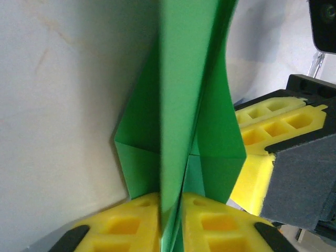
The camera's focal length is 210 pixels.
I need the actual distance from the paper plane seen at (181, 94) to the point at (131, 37), not the on-screen one. Answer: 23 millimetres.
depth from camera for the point at (242, 205) Answer: 98 millimetres.
Depth of the paper plane seen at (181, 94) from the viewer? Answer: 63 millimetres.
